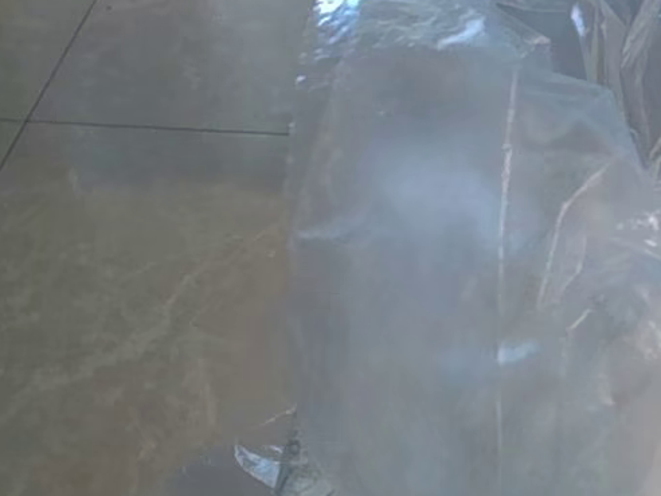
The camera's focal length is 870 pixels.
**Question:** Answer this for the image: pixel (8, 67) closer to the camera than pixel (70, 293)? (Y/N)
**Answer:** N

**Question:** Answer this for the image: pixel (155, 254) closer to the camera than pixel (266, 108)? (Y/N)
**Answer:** Y

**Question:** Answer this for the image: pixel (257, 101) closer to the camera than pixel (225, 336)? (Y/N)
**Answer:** N

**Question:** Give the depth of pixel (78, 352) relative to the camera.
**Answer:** 95.6 centimetres from the camera.

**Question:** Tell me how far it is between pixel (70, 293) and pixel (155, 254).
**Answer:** 11.1 centimetres

